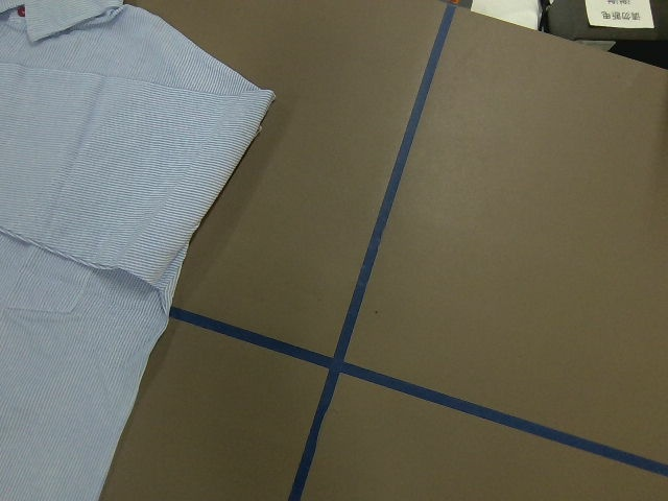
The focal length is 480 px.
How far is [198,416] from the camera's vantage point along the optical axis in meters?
0.424

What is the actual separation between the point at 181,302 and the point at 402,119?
11.10 inches

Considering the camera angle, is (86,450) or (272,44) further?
(272,44)

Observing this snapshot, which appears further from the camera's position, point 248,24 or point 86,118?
point 248,24

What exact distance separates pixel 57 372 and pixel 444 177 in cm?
40.0

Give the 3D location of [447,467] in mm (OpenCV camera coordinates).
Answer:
(98, 192, 424)

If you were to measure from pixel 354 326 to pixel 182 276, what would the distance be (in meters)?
0.167

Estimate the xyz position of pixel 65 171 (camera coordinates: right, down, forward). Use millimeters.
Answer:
(-259, -74, 463)

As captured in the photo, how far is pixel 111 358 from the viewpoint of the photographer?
43.0 cm

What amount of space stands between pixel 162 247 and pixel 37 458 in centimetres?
20.7

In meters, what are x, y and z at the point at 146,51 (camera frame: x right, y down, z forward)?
(-0.195, -0.204, 0.498)

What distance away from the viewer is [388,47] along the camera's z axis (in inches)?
20.05

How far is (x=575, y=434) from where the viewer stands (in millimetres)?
433

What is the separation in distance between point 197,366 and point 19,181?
24.5 centimetres

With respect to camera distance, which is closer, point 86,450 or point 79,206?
point 86,450

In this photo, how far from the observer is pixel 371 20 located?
515mm

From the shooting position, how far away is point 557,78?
0.509 meters

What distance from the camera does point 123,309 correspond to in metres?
0.440

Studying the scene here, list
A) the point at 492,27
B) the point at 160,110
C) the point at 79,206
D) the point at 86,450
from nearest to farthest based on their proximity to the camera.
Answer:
the point at 86,450 → the point at 79,206 → the point at 160,110 → the point at 492,27

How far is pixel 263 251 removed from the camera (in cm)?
45.9

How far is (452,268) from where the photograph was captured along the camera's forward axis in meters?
0.461

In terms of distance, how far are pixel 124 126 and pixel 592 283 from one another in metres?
0.482

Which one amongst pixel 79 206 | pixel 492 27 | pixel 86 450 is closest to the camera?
pixel 86 450
